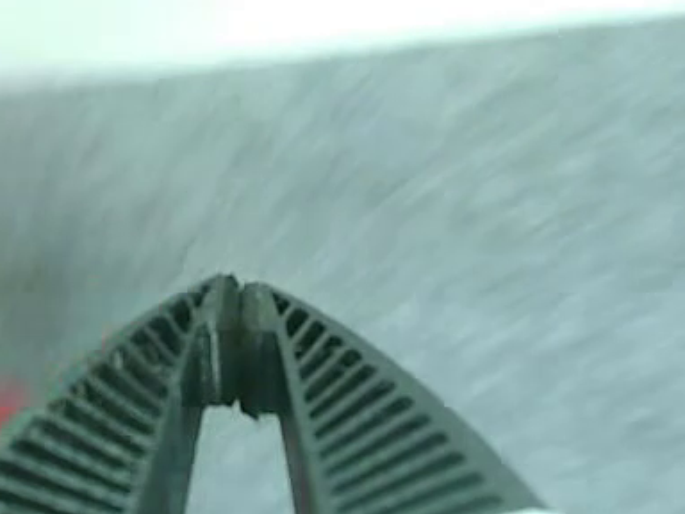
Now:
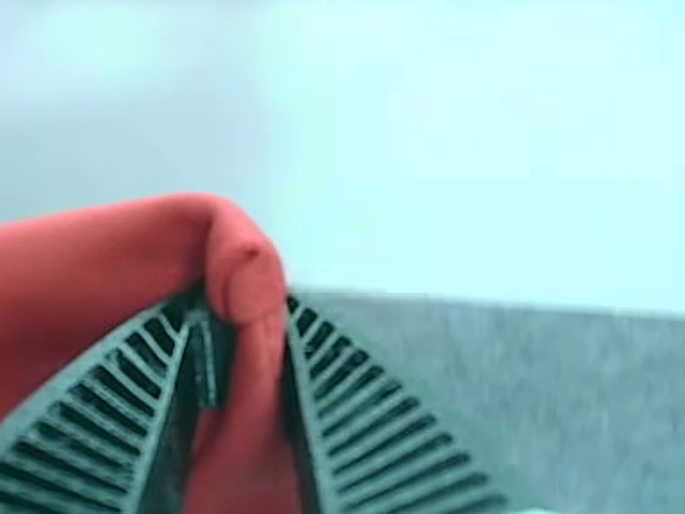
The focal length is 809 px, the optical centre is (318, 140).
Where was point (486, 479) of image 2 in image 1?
on the gripper
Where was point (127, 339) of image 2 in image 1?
on the gripper
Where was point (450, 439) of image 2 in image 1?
on the gripper
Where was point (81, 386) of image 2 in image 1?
on the gripper
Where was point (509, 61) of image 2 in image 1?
out of view
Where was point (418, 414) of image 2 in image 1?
on the gripper
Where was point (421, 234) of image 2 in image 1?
out of view
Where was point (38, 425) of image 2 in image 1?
on the gripper
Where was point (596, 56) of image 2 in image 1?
out of view
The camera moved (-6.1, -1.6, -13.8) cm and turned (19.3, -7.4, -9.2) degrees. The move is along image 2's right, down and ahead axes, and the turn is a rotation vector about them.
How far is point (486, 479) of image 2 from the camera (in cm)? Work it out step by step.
Same point in image 1: it moves with the camera, so can't triangulate
Depth by eye ≈ 8.6 cm
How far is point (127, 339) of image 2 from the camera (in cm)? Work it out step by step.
Same point in image 1: it moves with the camera, so can't triangulate
Depth by eye ≈ 11.1 cm
